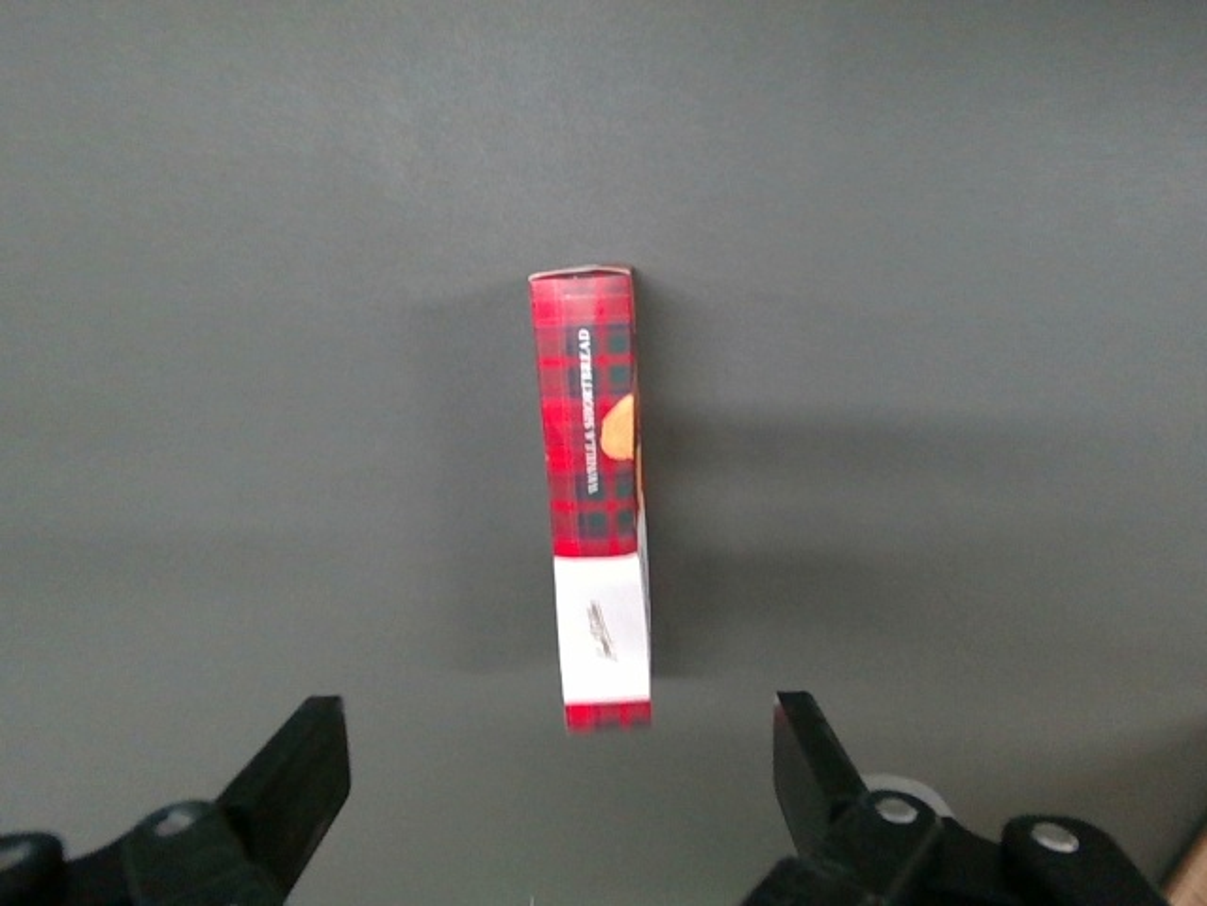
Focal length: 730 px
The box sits 11.5 inches from the camera.
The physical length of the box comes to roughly 8.2 inches.
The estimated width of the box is 1.5 inches.
